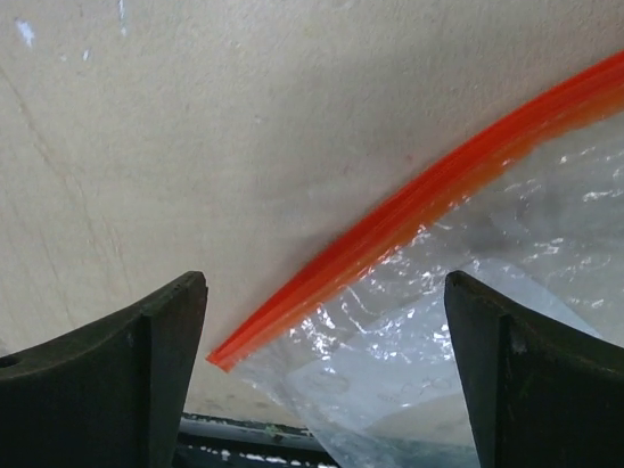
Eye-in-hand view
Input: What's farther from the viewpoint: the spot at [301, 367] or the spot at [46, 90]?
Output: spot at [301, 367]
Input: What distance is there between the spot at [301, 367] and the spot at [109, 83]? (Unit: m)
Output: 0.151
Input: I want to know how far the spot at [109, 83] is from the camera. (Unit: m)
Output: 0.160
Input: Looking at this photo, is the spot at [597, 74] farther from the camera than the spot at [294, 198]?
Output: nope
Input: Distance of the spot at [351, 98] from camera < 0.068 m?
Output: nope
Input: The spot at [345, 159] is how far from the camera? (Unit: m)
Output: 0.151
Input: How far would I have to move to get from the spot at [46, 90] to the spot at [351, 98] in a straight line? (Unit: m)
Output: 0.117
